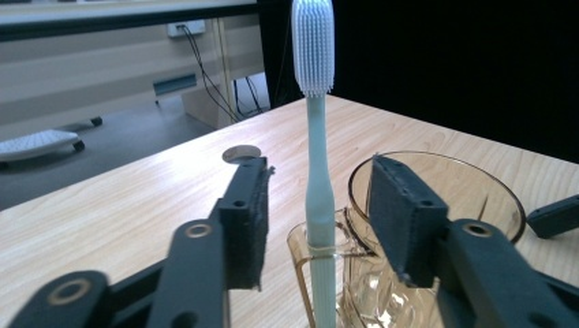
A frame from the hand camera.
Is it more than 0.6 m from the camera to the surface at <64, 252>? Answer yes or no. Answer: No
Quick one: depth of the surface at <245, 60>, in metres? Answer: Estimated at 1.643 m.
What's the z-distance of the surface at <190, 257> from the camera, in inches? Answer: Its depth is about 2.3 in.
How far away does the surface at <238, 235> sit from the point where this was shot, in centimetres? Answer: About 7.3 cm from the camera.
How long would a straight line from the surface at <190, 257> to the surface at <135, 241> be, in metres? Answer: That's roughly 0.231 m.
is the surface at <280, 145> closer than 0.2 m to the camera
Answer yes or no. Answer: No
